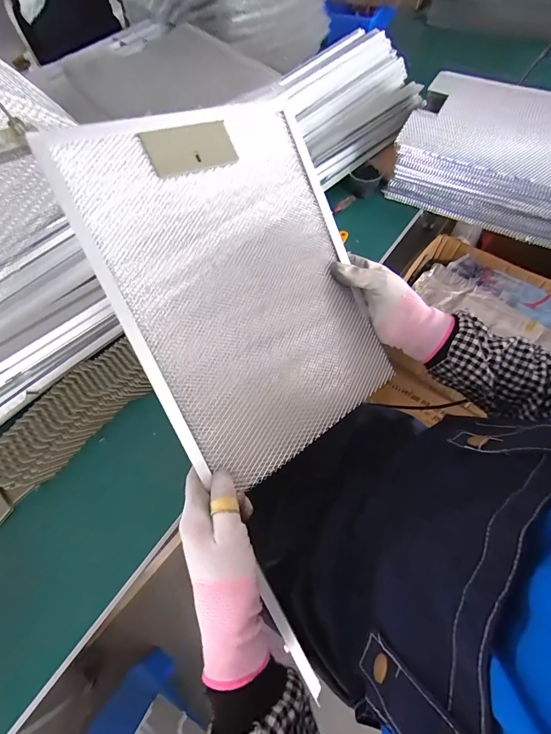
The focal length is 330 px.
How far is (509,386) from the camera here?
15.37 inches

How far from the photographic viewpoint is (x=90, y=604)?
500 mm

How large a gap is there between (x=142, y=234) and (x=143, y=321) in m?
0.077

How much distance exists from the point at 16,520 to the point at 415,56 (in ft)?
5.020

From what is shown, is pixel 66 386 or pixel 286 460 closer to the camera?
pixel 286 460

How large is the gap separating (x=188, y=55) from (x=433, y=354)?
0.694 m

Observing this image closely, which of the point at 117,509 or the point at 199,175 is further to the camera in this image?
the point at 117,509

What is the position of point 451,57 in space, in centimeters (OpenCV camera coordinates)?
(52.9, -93.2, 100.0)

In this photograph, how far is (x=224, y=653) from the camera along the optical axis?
0.252 meters

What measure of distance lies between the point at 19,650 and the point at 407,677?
1.645 feet

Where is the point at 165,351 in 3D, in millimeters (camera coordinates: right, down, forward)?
(-99, -14, 298)

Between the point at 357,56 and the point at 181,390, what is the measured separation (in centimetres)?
77.7

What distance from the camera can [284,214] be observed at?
37.3 centimetres

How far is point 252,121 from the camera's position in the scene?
1.148 feet

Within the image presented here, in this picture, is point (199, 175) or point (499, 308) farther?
point (499, 308)

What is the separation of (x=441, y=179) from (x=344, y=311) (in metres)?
0.382

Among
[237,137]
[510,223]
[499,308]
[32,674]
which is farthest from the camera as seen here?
[499,308]

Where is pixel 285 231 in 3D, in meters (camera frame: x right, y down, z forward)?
(0.011, -0.152, 0.373)

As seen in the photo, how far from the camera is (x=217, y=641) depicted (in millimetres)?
258

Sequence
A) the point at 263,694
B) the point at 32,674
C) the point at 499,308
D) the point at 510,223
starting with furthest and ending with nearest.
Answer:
the point at 499,308, the point at 510,223, the point at 32,674, the point at 263,694

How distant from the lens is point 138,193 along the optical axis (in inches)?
11.45

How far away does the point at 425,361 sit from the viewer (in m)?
0.416

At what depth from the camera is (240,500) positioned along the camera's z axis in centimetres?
32.5
